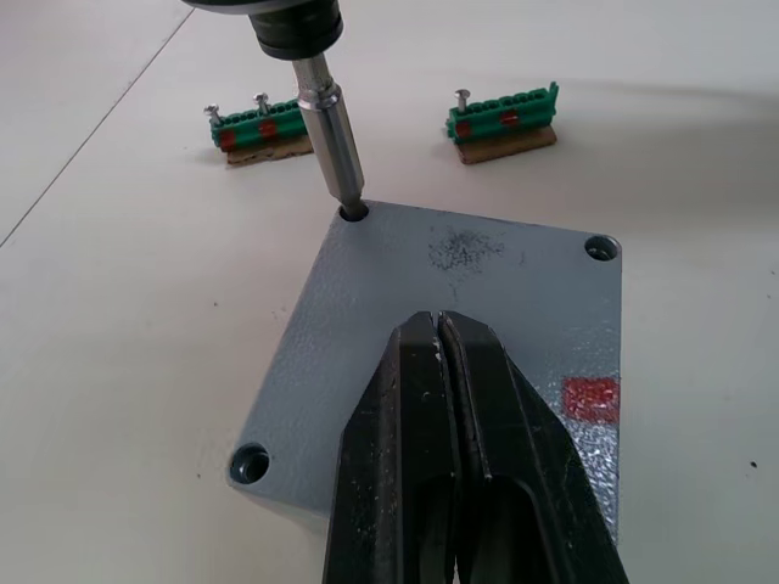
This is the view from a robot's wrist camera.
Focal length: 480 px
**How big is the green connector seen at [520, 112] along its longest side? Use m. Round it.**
close to 0.05 meters

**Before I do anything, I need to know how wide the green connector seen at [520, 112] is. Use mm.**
I'd put it at 15 millimeters.

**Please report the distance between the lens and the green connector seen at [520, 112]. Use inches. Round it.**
About 8 inches.

